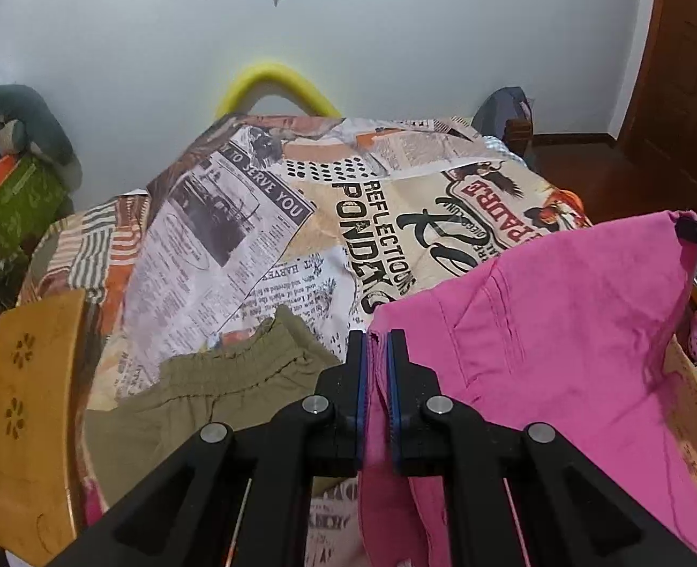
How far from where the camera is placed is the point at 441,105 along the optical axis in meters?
1.25

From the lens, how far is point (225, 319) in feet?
1.25

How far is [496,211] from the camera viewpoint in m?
0.41

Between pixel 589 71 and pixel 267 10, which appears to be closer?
pixel 267 10

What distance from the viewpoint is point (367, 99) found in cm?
116.4

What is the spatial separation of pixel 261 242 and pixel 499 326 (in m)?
0.34

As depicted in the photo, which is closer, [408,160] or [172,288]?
[172,288]

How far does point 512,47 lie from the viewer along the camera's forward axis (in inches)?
41.22

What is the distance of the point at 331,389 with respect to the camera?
84 mm

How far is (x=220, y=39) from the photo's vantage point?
33.06 inches

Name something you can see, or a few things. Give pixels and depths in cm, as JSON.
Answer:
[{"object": "newspaper-print blanket", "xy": [246, 233], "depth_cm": 41.0}, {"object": "pink pants", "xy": [552, 351], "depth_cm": 12.5}]

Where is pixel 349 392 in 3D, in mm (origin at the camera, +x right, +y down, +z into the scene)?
(0, 28, 82)

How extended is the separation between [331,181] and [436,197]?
15.0cm

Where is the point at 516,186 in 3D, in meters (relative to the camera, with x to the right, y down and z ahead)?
(0.245, -0.139, 0.422)

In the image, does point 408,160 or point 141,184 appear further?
point 141,184

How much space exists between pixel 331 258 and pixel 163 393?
25.5cm

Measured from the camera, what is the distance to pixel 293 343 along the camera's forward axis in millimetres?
323

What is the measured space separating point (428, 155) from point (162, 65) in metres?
1.04
